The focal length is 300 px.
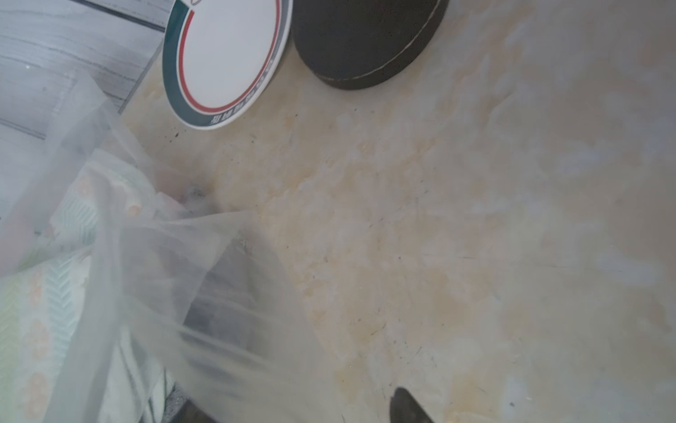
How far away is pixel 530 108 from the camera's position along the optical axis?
0.625 feet

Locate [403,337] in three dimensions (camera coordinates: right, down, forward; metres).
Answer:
(0.043, 0.080, 0.212)

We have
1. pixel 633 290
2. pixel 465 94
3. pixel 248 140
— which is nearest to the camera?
pixel 633 290

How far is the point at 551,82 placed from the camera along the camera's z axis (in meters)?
0.19

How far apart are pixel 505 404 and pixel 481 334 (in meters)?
0.04

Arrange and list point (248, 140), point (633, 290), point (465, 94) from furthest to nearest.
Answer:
1. point (248, 140)
2. point (465, 94)
3. point (633, 290)

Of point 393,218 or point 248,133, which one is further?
point 248,133

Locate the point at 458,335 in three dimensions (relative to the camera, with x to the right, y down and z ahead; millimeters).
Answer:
(74, 72, 199)

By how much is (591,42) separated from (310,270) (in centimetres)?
21.3

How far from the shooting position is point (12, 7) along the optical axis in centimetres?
27.6

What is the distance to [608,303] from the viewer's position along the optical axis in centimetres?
17.3

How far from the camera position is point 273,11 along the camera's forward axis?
0.26 m

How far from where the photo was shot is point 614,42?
0.18 m

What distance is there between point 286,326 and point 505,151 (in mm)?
195

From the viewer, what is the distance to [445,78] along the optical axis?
0.688 ft

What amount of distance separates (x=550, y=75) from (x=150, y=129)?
0.38 meters

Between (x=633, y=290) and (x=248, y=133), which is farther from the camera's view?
(x=248, y=133)

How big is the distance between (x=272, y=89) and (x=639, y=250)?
0.852 ft

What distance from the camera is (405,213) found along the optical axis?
0.708 feet

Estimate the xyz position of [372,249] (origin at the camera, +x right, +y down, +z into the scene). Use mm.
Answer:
(24, 27, 224)

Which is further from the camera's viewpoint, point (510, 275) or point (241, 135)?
point (241, 135)

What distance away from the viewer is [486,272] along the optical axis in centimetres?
19.5

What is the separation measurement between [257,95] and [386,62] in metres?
0.11
